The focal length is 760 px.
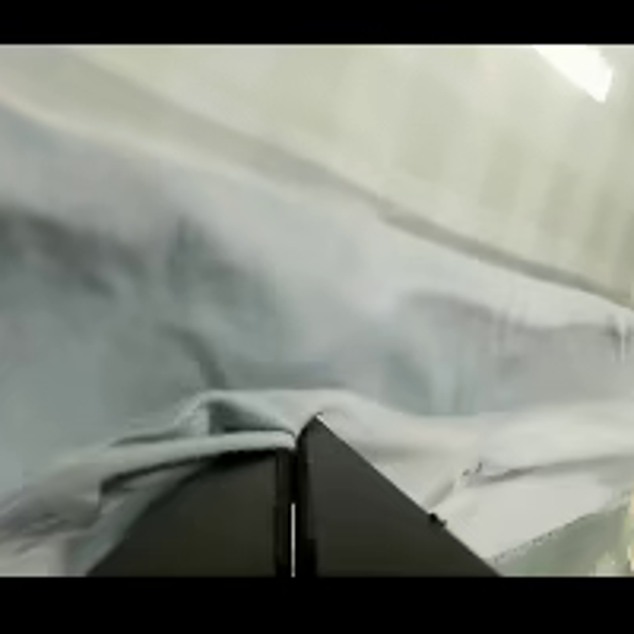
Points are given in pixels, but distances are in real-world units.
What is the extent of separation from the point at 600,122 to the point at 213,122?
29.3cm

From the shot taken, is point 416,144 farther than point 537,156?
No

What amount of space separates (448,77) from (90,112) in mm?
170

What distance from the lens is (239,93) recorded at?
0.758 feet

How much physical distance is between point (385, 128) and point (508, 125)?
98mm

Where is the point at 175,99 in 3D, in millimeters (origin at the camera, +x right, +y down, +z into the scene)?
(-40, -61, 214)

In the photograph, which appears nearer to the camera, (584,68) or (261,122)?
(261,122)

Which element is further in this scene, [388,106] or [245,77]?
[388,106]

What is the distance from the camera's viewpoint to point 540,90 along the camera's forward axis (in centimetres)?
37.5

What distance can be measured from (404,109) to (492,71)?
0.067 m

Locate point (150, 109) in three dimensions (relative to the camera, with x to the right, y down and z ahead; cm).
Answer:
(-4.6, -5.7, 20.8)

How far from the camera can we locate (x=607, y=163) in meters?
0.463

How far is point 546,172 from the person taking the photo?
404 millimetres

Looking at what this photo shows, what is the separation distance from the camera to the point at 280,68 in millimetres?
241

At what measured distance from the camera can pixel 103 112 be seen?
19.7cm

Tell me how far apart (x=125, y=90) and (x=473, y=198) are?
19.7 cm

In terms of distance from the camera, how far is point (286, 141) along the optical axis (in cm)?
25.2

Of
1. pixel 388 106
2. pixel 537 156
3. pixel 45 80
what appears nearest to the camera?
pixel 45 80

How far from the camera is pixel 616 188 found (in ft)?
1.594

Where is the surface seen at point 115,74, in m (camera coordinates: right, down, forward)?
(-0.052, -0.063, 0.197)

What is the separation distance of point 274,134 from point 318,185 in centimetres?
3.1

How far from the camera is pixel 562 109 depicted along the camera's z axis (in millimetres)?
400

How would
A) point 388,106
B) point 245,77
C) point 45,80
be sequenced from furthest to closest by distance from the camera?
point 388,106, point 245,77, point 45,80
